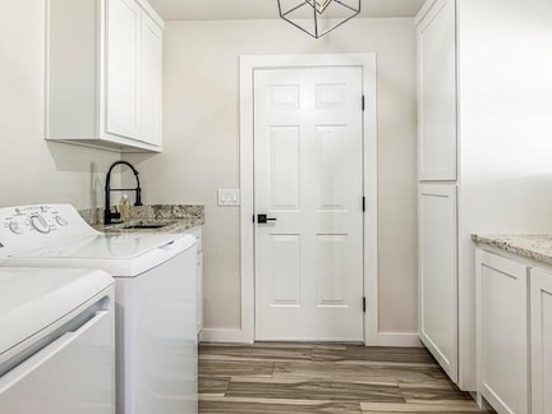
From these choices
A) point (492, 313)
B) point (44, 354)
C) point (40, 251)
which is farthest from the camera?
point (492, 313)

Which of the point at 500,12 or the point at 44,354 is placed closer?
the point at 44,354

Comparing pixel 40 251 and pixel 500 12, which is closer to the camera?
pixel 40 251

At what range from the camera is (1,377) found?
731mm

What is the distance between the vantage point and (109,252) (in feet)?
4.31

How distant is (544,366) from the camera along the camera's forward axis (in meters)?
1.46

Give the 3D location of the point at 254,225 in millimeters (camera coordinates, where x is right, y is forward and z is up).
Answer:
(-152, 2813, -128)

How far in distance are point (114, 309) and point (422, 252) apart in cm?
206

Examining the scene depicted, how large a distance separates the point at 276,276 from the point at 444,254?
118 centimetres

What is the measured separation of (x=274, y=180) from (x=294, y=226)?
1.22 ft

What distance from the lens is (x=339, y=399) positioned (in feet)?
6.95

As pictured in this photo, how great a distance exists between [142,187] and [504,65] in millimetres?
2457

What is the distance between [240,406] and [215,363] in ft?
1.71

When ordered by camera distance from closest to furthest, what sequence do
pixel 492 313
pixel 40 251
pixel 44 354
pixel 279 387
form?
1. pixel 44 354
2. pixel 40 251
3. pixel 492 313
4. pixel 279 387

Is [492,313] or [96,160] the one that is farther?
[96,160]

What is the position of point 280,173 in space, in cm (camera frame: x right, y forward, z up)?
(4, 278, 26)

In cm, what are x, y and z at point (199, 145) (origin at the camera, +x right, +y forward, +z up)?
(-56, 281, 47)

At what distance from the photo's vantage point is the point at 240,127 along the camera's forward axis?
9.07 ft

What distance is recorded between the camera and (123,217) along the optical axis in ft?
8.35

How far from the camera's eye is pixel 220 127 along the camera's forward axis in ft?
9.15

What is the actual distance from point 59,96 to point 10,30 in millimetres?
359

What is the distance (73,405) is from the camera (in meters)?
0.92

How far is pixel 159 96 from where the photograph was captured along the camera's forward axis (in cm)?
272
